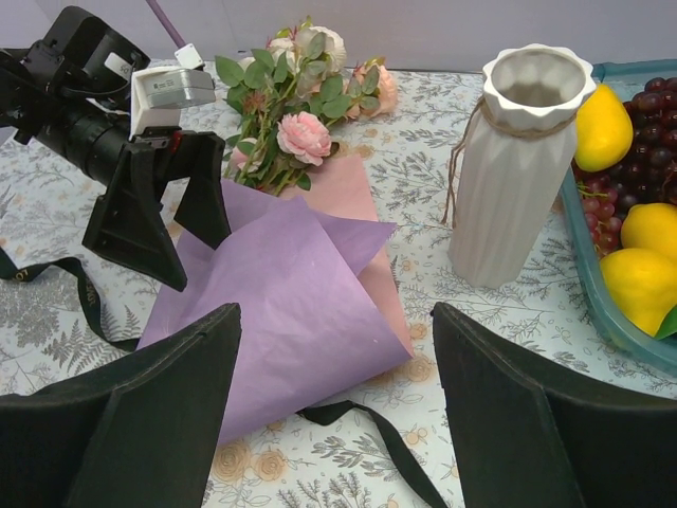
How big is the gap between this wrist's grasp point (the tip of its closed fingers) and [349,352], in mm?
225

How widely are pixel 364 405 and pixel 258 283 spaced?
0.158m

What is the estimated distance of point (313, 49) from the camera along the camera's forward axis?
565 millimetres

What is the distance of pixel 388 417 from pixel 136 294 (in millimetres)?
342

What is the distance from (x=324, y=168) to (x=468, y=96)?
24.2cm

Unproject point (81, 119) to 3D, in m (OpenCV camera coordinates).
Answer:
(-0.219, -0.119, 0.351)

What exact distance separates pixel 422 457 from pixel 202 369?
0.333m

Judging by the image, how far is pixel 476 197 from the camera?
1.123ft

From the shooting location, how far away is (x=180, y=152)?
0.378 m

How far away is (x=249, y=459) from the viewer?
402mm

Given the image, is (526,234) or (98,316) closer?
(526,234)

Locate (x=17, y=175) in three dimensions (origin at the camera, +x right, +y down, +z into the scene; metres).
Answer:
(-0.528, -0.137, 0.674)

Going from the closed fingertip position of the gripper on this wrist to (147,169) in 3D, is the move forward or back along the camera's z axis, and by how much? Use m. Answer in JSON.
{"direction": "forward", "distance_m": 0.165}

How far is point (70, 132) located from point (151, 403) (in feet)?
1.169

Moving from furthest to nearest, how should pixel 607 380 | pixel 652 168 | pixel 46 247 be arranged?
pixel 46 247 → pixel 652 168 → pixel 607 380

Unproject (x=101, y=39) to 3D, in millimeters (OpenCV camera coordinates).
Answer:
(-201, -185, 347)

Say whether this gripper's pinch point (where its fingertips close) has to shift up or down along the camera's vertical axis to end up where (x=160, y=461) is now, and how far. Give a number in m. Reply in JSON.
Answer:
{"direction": "down", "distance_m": 0.023}

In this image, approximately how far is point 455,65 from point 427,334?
17.68 inches

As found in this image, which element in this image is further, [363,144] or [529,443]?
[363,144]

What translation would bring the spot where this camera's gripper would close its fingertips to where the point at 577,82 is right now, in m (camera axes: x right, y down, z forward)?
(0.160, -0.137, 0.125)

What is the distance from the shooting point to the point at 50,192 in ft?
2.103

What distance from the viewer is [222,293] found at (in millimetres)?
399

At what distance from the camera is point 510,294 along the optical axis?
1.468 feet

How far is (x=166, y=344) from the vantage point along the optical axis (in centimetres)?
10.2

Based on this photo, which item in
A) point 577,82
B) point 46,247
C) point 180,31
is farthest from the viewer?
point 180,31

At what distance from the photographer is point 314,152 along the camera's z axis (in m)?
0.529

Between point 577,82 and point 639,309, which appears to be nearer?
point 577,82
